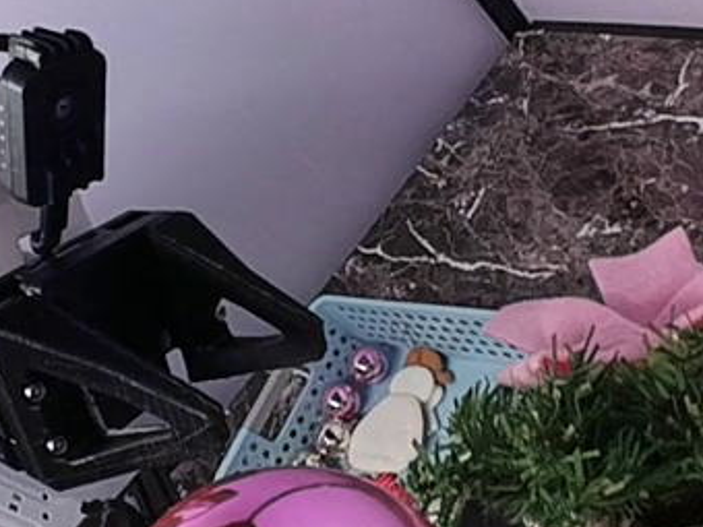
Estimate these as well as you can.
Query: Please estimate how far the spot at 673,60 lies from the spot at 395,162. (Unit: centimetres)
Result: About 37.2 centimetres.
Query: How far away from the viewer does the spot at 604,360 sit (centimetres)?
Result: It's roughly 20.8 centimetres from the lens.
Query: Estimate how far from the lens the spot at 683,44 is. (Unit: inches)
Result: That's 25.3 inches.
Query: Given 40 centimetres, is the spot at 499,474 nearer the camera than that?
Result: Yep.
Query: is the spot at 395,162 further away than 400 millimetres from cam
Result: Yep.
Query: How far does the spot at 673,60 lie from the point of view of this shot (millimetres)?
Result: It's about 640 millimetres away.
